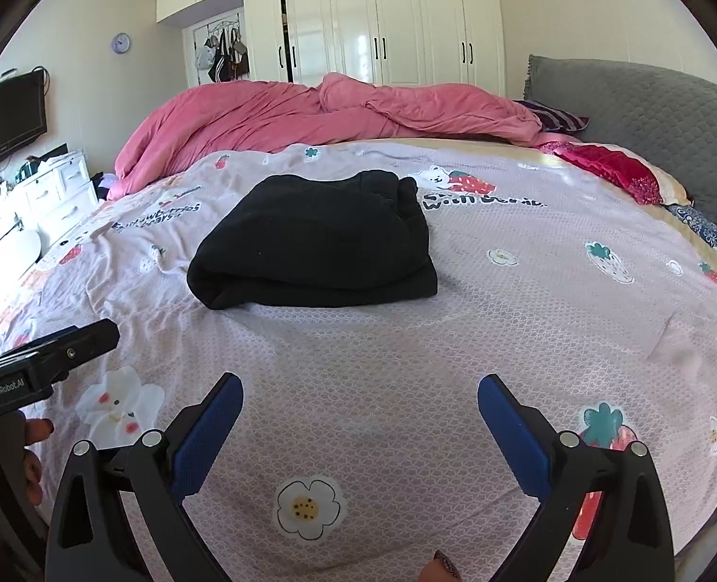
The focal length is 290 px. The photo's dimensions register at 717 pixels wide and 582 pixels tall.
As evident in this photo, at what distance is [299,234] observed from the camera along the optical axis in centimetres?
21.0

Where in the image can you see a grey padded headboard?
(648,123)

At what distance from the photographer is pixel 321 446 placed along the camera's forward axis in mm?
127

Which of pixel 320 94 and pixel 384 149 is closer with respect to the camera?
pixel 384 149

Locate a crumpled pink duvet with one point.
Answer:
(315,112)

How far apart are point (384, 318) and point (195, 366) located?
0.14 metres

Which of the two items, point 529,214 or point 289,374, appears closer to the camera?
point 289,374

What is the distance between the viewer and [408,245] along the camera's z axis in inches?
7.84

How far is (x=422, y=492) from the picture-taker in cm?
10.4

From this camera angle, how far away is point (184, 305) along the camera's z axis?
0.779ft

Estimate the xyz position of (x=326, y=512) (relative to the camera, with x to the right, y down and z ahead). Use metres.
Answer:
(-0.014, 0.097, 0.100)

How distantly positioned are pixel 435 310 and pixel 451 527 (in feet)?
0.47

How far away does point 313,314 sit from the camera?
209mm

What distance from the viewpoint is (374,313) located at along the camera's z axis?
20.5cm

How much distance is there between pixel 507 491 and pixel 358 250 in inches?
6.89

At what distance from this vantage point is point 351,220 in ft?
0.70

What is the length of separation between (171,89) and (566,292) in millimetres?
3620

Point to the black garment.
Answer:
(315, 235)

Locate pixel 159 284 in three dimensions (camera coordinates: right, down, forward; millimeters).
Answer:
(-227, -8, 276)

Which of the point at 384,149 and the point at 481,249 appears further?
the point at 384,149
